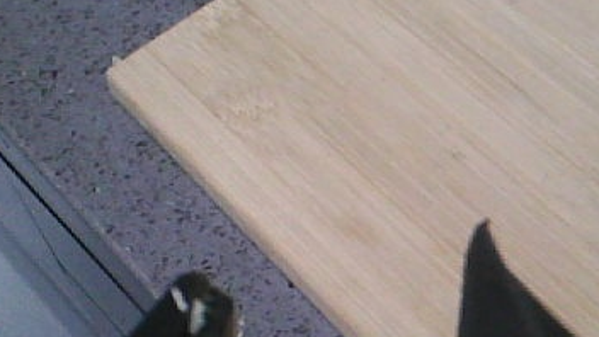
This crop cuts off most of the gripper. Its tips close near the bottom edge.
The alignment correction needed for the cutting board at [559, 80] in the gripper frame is 4 inches right and 2 inches down.
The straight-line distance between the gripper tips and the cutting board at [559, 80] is 10 inches.
